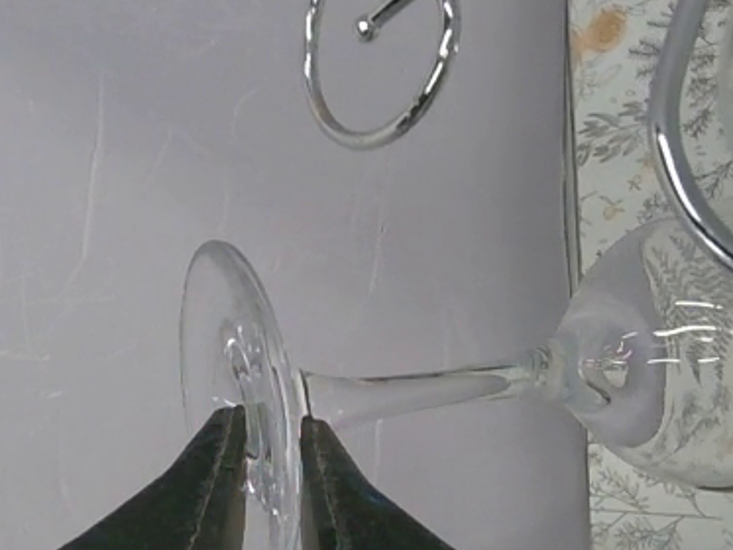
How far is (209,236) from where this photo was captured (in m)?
0.448

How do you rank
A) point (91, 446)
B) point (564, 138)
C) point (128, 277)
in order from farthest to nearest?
point (564, 138) → point (128, 277) → point (91, 446)

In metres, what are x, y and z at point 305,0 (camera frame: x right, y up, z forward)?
(-0.040, 0.173, 0.501)

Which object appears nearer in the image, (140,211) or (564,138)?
(140,211)

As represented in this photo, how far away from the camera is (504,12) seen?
592 mm

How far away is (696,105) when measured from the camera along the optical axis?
490 millimetres

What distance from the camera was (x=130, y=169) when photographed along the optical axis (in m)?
0.426

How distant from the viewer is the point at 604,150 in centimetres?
54.3

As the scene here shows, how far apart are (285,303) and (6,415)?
0.570 ft

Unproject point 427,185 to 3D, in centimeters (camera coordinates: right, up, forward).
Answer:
(4.0, 6.0, 53.8)

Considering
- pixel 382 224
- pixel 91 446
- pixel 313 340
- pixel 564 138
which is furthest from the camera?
pixel 564 138

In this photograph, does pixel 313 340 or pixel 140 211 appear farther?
pixel 313 340

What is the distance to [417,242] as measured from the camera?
529 millimetres

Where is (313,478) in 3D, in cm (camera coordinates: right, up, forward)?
(-0.7, -2.8, 10.5)

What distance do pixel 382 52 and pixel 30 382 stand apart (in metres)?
0.311

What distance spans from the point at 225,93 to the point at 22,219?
14.4 cm

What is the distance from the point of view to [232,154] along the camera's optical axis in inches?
18.20

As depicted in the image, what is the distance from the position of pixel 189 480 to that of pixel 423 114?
0.467 metres

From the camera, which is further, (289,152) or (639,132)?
(639,132)

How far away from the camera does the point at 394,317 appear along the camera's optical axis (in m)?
0.511

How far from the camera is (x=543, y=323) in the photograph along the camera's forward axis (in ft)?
1.905

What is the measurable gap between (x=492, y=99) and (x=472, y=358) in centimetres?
18.7
